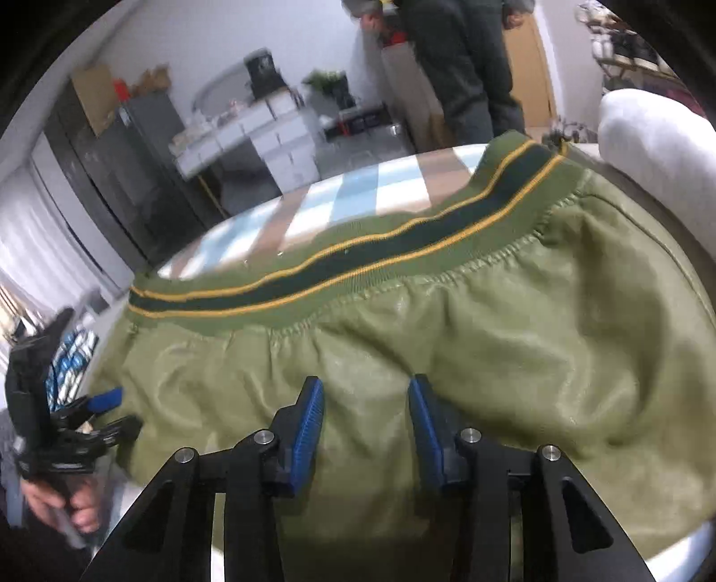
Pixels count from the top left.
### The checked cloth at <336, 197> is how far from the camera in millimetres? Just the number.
389

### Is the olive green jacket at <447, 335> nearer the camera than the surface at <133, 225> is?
Yes.

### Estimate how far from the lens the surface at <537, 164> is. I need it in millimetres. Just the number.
115

